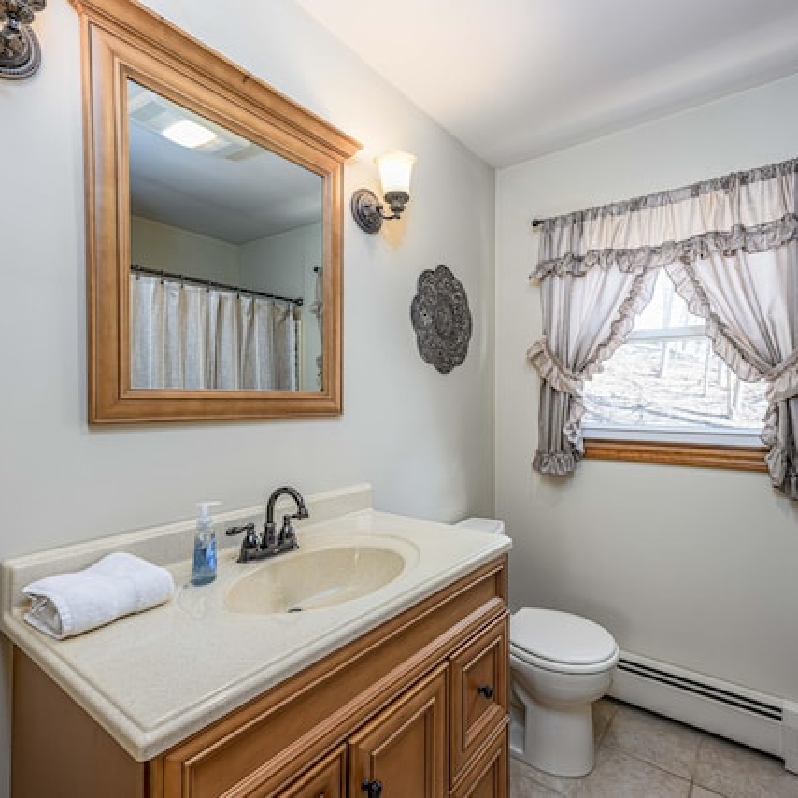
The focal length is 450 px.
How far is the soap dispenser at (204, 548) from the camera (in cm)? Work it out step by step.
Edge pixels: (208, 501), (203, 585)
True size ~ 19.1 cm
Size in the image = sqrt((208 - 203)**2 + (585 - 501)**2) = 84 px
Depth = focal length * true size / size in the image = 450 * 19.1 / 84 = 102.3 cm
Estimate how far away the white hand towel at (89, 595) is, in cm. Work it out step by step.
Edge pixels: (24, 619), (165, 568)
True size ~ 27.3 cm
Size in the image = sqrt((165 - 24)**2 + (619 - 568)**2) = 150 px
Depth = focal length * true size / size in the image = 450 * 27.3 / 150 = 81.9 cm
